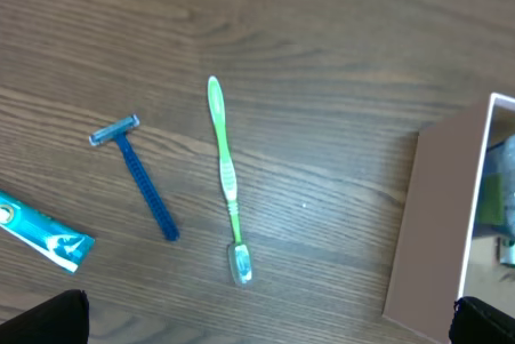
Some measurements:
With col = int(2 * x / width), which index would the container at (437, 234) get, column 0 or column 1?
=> column 1
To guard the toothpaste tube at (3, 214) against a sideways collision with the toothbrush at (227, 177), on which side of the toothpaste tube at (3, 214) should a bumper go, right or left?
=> right
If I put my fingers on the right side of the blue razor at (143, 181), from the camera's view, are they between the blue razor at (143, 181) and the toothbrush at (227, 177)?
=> yes
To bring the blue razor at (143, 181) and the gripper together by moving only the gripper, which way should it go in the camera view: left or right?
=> left
